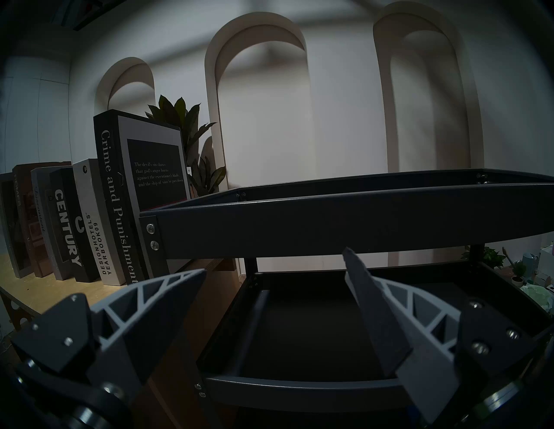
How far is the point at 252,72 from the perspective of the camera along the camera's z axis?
1647 millimetres

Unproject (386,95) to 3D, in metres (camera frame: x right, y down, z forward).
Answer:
(0.883, -0.949, 1.509)

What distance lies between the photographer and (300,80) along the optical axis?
5.232 feet

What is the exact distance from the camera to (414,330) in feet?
0.196

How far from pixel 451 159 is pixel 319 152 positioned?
110.5 cm

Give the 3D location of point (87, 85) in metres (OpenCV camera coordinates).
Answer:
(-1.923, -1.343, 1.702)

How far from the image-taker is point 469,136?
4.659 ft

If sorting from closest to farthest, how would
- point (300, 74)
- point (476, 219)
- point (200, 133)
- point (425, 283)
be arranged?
1. point (476, 219)
2. point (425, 283)
3. point (200, 133)
4. point (300, 74)

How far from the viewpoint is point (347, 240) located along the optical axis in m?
0.193

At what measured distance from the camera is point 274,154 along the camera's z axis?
1.753 m

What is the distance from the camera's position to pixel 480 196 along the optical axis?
0.516 ft

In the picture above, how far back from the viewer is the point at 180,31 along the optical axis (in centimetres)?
148.2

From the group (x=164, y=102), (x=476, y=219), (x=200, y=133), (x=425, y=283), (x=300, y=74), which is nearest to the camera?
(x=476, y=219)

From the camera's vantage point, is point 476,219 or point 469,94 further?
point 469,94

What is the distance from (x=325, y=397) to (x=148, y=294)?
294mm

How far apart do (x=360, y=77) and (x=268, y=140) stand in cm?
83.8

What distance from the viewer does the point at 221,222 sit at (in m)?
0.212

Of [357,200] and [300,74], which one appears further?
[300,74]

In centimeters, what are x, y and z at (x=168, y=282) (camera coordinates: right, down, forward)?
(-4.6, 2.9, 8.9)

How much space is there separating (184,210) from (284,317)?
0.367 m

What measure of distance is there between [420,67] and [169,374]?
7.496ft

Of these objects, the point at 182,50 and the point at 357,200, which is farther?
the point at 182,50

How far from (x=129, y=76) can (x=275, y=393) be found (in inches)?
106.48
